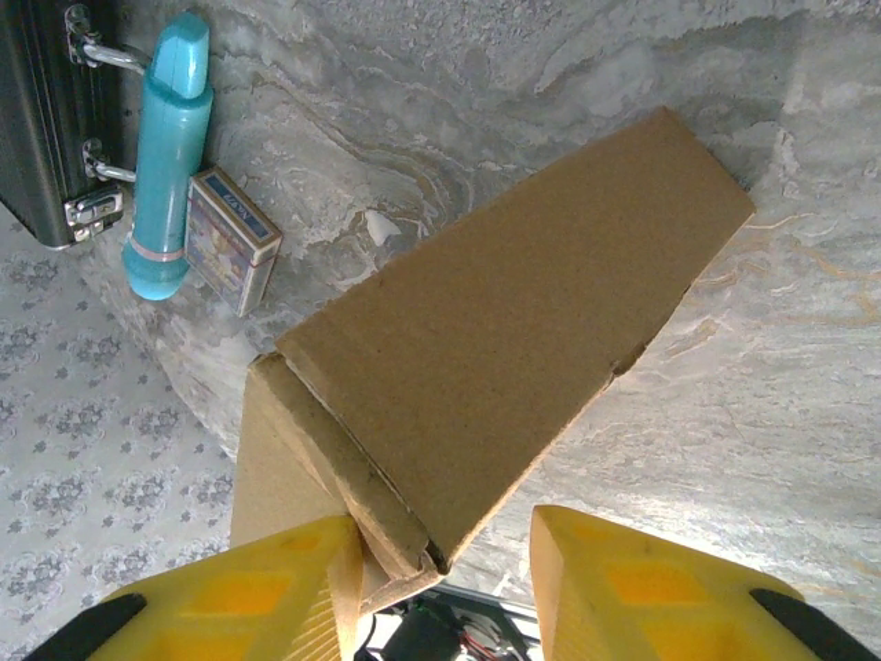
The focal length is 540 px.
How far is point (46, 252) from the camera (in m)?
0.655
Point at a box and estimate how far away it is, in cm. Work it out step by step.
Position in the image: (427, 389)
Opposite edges: (385, 267), (564, 427)
Apparent size = sqrt((564 - 385)**2 + (427 - 267)**2) = 240 px
Actual size ~ 4.1 cm
Depth = focal length * actual size / apparent size = 540 * 4.1 / 240 = 9.2 cm
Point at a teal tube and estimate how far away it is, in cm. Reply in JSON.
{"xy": [179, 95], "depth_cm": 26.1}
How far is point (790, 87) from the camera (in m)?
0.136
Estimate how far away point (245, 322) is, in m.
0.423
